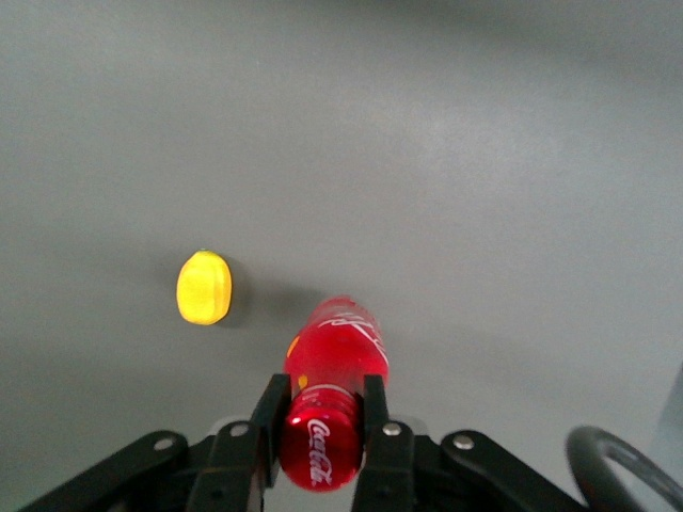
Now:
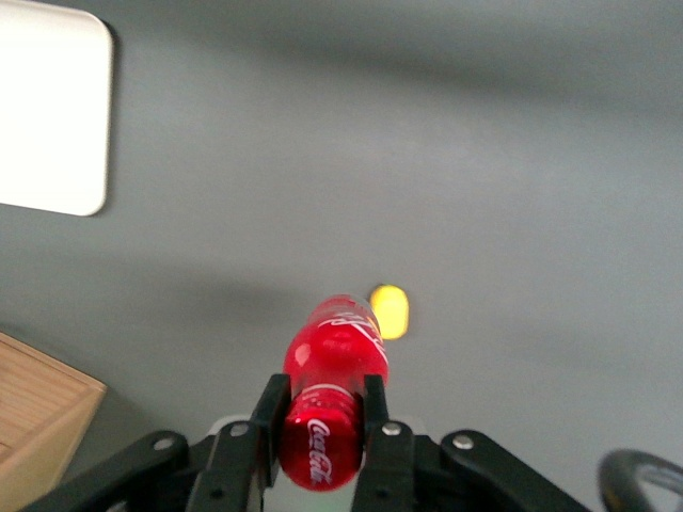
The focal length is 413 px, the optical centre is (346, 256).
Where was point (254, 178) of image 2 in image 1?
[41, 86]
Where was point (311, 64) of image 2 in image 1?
out of view
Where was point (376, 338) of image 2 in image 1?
moved
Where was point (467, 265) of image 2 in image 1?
[320, 235]
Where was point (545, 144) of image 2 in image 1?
[435, 79]
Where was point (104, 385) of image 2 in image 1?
out of view
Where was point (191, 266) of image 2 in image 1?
out of view
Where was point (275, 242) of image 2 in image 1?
[68, 177]
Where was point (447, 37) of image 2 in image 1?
out of view
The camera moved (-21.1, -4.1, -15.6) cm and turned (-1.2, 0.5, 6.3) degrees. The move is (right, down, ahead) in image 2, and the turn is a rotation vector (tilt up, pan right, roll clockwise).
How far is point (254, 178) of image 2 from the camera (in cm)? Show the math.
In image 1: (41, 86)
Lens distortion: small
Corrected for the turn = (41, 86) rotated by (1.2, -0.5, -6.3) degrees = (15, 110)
Parallax in x = 15 - 254 = -239 px
Pixels from centre = 15 - 346 = -331 px
Depth = (focal length * move right - pixels from centre * move ahead) / parallax = (413 * (-21.1) - (-331) * (-15.6)) / (-239) = (-8714.3 - 5163.6) / (-239) = -13877.9 / (-239) = 58.1 cm
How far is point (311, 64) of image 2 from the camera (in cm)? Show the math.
In image 1: out of view, so can't triangulate
Estimated depth ~ 54.5 cm
